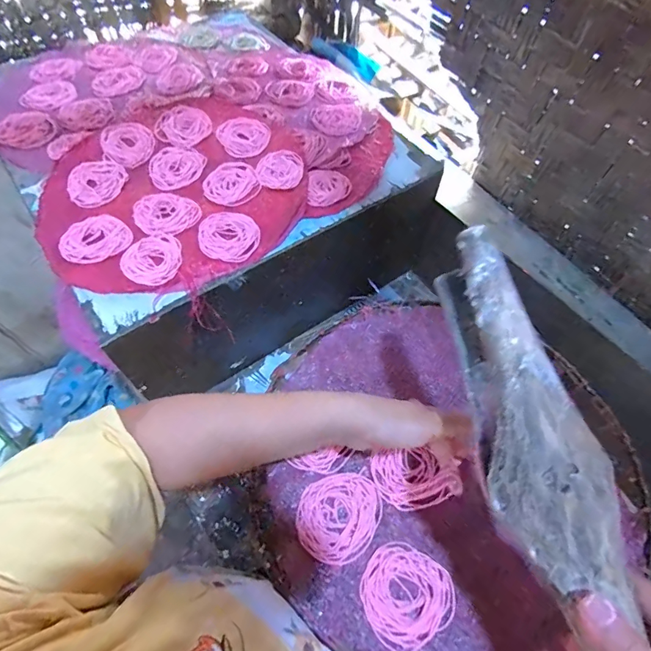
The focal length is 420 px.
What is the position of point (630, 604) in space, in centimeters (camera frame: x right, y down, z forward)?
(16.2, 14.8, 22.1)

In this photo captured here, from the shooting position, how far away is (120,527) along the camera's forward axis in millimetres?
286

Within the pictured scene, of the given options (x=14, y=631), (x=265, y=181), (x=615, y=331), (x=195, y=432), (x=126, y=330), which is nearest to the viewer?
(x=14, y=631)

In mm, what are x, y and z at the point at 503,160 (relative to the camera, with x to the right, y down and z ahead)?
(329, -305, 767)

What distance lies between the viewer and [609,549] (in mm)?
227

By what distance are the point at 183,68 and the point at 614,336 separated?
2.720 feet

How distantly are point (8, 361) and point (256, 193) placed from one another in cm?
114.4

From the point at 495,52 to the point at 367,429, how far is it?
66.8 centimetres

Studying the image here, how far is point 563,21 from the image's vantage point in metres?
0.564

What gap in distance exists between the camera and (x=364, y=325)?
1.655 ft

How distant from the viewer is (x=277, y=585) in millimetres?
361

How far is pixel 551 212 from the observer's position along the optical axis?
718 mm

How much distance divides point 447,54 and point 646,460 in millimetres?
774

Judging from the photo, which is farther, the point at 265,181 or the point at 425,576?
the point at 265,181

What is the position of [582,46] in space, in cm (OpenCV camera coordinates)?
(34.4, -37.3, 55.6)

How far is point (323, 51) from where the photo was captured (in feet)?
3.445

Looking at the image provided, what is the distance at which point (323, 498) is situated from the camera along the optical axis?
0.398m

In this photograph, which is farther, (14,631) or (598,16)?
(598,16)

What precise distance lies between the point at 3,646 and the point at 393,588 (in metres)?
0.283

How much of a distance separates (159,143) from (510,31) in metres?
0.556

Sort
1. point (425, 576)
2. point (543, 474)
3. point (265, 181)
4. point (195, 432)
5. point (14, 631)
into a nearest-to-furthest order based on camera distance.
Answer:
point (14, 631) < point (543, 474) < point (195, 432) < point (425, 576) < point (265, 181)

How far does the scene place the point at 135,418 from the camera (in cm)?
33.0

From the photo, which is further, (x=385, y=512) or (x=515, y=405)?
(x=385, y=512)
